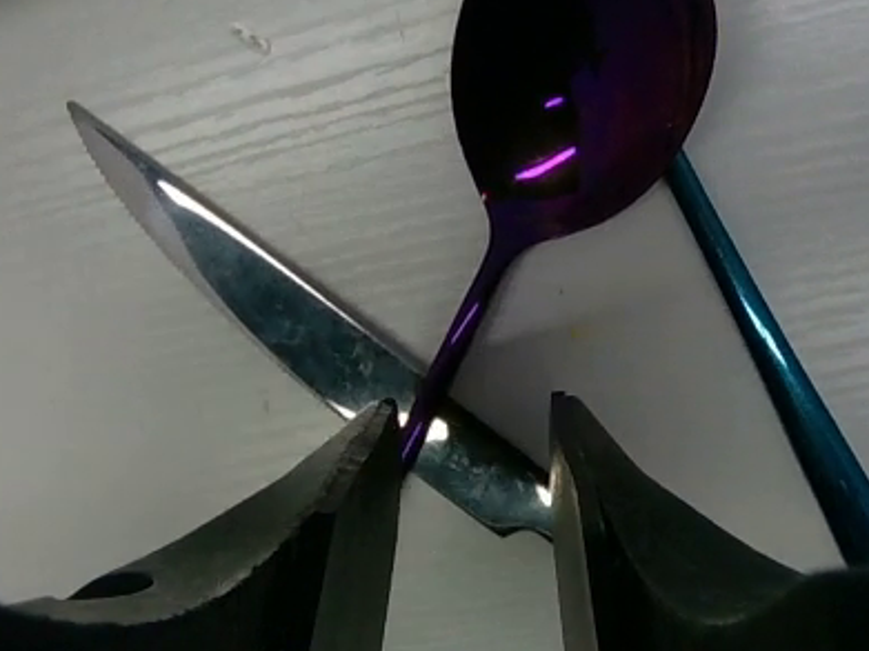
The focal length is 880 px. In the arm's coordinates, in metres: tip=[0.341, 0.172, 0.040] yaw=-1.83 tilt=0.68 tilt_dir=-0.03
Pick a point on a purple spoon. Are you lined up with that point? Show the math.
Purple spoon: pixel (578, 47)
Spot straight below the gripper: (487, 399)
Offset right in the picture ≈ 0.018 m
Offset up in the picture ≈ 0.060 m
Picture right, in the arm's axes = (cos(yaw), sin(yaw)) = (cos(-1.83), sin(-1.83)) = (-0.256, -0.967)
Picture up, in the arm's axes = (-sin(yaw), cos(yaw)) = (0.967, -0.256)
Move = offset right × picture right + offset up × picture up = 0.018 × (-0.256, -0.967) + 0.060 × (0.967, -0.256) = (0.053, -0.033) m
New position = tip + move = (0.341, 0.172) + (0.053, -0.033) = (0.394, 0.139) m
Distance to move = √(0.053² + (-0.033)²) = 0.062 m
Lined up (within 0.02 m)? 0.062 ≥ 0.02, so no
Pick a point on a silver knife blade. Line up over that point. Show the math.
Silver knife blade: pixel (290, 292)
Spot straight below the gripper: (487, 399)
Offset right in the picture ≈ -0.036 m
Offset up in the picture ≈ 0.019 m
Picture right, in the arm's axes = (cos(yaw), sin(yaw)) = (cos(-1.83), sin(-1.83)) = (-0.256, -0.967)
Picture up, in the arm's axes = (-sin(yaw), cos(yaw)) = (0.967, -0.256)
Move = offset right × picture right + offset up × picture up = -0.036 × (-0.256, -0.967) + 0.019 × (0.967, -0.256) = (0.028, 0.030) m
New position = tip + move = (0.341, 0.172) + (0.028, 0.030) = (0.369, 0.202) m
Distance to move = √(0.028² + 0.030²) = 0.041 m
Lined up before moving (within 0.02 m)? 0.041 ≥ 0.02, so no
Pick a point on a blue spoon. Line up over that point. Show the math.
Blue spoon: pixel (767, 347)
Spot straight below the gripper: (487, 399)
Offset right in the picture ≈ 0.049 m
Offset up in the picture ≈ 0.011 m
Picture right, in the arm's axes = (cos(yaw), sin(yaw)) = (cos(-1.83), sin(-1.83)) = (-0.256, -0.967)
Picture up, in the arm's axes = (-sin(yaw), cos(yaw)) = (0.967, -0.256)
Move = offset right × picture right + offset up × picture up = 0.049 × (-0.256, -0.967) + 0.011 × (0.967, -0.256) = (-0.002, -0.050) m
New position = tip + move = (0.341, 0.172) + (-0.002, -0.050) = (0.339, 0.122) m
Distance to move = √((-0.002)² + (-0.050)²) = 0.050 m
Lined up before moving (within 0.02 m)? 0.050 ≥ 0.02, so no
